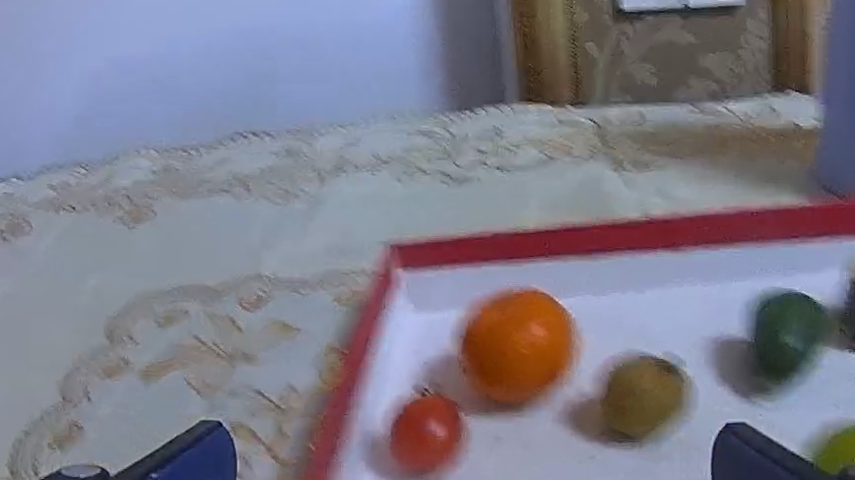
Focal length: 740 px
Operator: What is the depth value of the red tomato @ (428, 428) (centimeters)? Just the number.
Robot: 22.9
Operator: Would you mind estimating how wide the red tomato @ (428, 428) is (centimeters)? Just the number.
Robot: 2.7
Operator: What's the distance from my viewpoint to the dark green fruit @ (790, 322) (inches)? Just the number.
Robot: 9.8
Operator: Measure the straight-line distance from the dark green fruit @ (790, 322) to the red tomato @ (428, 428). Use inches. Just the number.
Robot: 5.3
